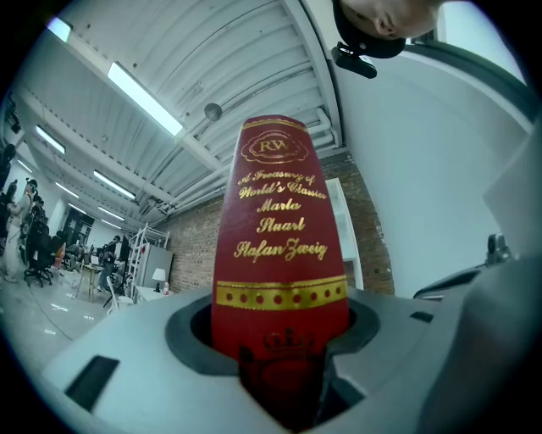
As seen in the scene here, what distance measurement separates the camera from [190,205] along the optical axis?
261.3 centimetres

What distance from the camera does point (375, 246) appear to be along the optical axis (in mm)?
885

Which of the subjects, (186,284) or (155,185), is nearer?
(186,284)

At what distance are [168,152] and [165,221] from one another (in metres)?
2.54

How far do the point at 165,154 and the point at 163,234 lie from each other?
194.3 cm

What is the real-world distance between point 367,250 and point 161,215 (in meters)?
4.67

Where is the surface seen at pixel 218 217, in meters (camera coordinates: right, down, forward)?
(-0.884, 0.008, 2.009)

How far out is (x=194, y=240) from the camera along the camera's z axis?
210.4 centimetres

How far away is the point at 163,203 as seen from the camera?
2.71m

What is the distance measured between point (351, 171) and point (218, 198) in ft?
6.98

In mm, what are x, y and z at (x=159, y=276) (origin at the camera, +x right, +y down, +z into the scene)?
(-1680, 898, 1446)

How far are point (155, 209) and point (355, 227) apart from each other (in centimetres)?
440.7

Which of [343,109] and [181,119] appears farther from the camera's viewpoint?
[181,119]

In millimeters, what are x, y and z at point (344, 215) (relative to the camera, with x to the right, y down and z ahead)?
(524, -9, 853)

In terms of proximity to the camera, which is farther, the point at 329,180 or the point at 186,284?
the point at 186,284

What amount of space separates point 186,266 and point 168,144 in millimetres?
2087

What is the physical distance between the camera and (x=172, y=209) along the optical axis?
8.595 ft

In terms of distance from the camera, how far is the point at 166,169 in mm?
2016

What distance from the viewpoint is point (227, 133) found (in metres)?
1.55

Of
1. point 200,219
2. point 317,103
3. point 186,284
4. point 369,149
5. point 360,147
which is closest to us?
point 369,149

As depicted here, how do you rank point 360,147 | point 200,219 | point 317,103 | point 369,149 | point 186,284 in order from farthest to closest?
point 200,219 > point 186,284 > point 317,103 > point 360,147 > point 369,149

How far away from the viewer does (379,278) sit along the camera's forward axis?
780mm

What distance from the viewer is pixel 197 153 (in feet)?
5.20
